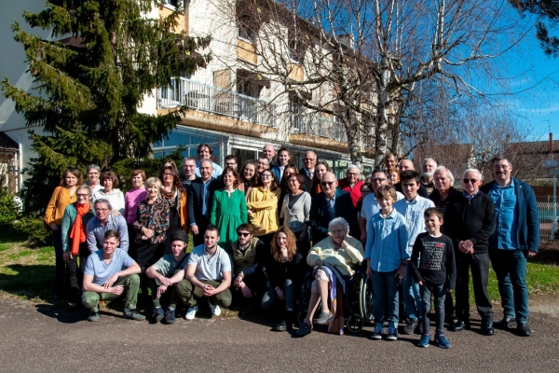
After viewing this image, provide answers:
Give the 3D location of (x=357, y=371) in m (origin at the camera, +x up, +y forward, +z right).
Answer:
(-1.70, 4.21, 0.71)

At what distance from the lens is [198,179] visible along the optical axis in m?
6.92

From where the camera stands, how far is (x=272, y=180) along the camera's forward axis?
22.1 feet

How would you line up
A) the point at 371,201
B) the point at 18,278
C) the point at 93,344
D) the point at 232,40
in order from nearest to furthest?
the point at 93,344, the point at 371,201, the point at 18,278, the point at 232,40

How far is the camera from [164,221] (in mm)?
6375

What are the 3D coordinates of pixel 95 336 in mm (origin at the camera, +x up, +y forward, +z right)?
(-1713, 5250, -2108)

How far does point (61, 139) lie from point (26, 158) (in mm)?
9275

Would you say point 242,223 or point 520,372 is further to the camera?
point 242,223

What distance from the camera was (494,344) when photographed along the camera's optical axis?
486cm

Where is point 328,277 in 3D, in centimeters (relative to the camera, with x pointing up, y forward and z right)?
(-107, 541, 58)

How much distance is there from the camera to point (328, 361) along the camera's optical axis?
14.6 ft

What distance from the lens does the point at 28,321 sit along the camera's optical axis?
19.1 feet

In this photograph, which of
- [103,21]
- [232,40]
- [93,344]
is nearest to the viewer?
[93,344]

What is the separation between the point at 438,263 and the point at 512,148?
21.9 m

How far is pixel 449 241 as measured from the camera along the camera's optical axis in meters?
5.01

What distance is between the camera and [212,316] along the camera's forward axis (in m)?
6.01

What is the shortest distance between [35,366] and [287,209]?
137 inches

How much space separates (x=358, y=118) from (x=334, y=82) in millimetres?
1370

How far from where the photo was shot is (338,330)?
17.2ft

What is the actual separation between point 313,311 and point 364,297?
626 millimetres

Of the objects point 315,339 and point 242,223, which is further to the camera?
point 242,223

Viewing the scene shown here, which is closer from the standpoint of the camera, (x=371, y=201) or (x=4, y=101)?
(x=371, y=201)

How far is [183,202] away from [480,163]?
17.6 metres
